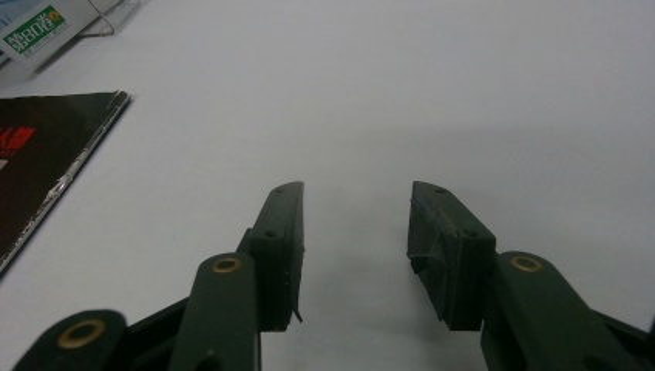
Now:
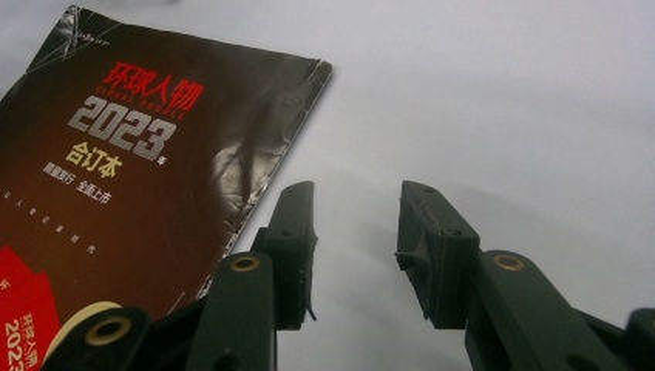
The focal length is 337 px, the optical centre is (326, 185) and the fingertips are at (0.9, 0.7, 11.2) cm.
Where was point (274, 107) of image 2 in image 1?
[83, 131]
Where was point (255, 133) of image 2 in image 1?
[66, 151]
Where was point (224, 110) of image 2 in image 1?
[47, 141]
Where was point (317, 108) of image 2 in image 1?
[116, 125]
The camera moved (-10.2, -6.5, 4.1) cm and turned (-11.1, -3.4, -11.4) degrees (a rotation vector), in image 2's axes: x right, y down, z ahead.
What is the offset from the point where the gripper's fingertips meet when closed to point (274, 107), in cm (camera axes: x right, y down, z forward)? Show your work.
Match in image 1: (83, 131)
Lens distortion: small
Without the rotation = (83, 131) rotated by (11.1, 3.4, 11.4) degrees = (120, 18)
Disparity in x = 120 - 274 = -154 px
Pixels from centre = 120 - 326 = -206 px
Depth = (focal length * move right - pixels from centre * move ahead) / disparity = (337 * (-10.2) - (-206) * 4.1) / (-154) = (-3437.4 - (-844.6)) / (-154) = -2592.8 / (-154) = 16.8 cm
Right of the camera = (x - centre x) * depth / focal length = (274 - 326) * 16.8 / 337 = -2.6 cm
Down from the camera = (y - centre y) * depth / focal length = (107 - 185) * 16.8 / 337 = -3.9 cm
Offset = (right, down, depth) - fingertips = (-2.6, -3.9, 16.8) - (0.9, 0.7, 11.2) = (-3.5, -4.6, 5.6) cm
Between the fingers? no
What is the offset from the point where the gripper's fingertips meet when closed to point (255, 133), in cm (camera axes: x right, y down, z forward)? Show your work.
Match in image 1: (66, 151)
Lens distortion: small
Without the rotation = (66, 151) rotated by (11.1, 3.4, 11.4) degrees = (102, 36)
Disparity in x = 102 - 255 = -153 px
Pixels from centre = 102 - 326 = -224 px
Depth = (focal length * move right - pixels from centre * move ahead) / disparity = (337 * (-10.2) - (-224) * 4.1) / (-153) = (-3437.4 - (-918.4)) / (-153) = -2519 / (-153) = 16.5 cm
Right of the camera = (x - centre x) * depth / focal length = (255 - 326) * 16.5 / 337 = -3.5 cm
Down from the camera = (y - centre y) * depth / focal length = (133 - 185) * 16.5 / 337 = -2.5 cm
Offset = (right, down, depth) - fingertips = (-3.5, -2.5, 16.5) - (0.9, 0.7, 11.2) = (-4.4, -3.2, 5.3) cm
Between the fingers? no
